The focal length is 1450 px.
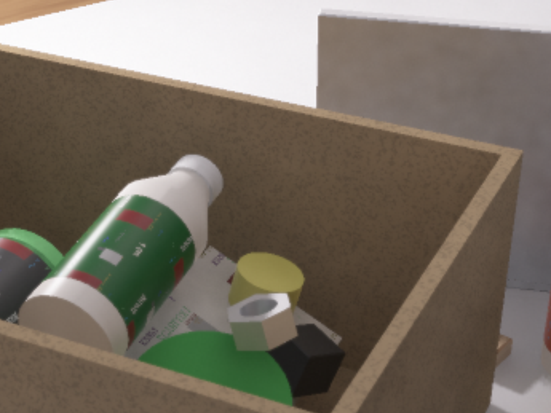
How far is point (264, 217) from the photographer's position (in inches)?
33.81

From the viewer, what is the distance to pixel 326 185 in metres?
0.830

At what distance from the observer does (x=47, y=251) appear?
82.3 cm

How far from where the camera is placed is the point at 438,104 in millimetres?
893

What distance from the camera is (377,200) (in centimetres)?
82.1

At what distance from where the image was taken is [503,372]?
89.3 centimetres

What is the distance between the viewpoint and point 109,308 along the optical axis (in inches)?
27.95

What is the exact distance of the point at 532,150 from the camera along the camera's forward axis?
2.957 ft

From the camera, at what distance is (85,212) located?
3.002 feet
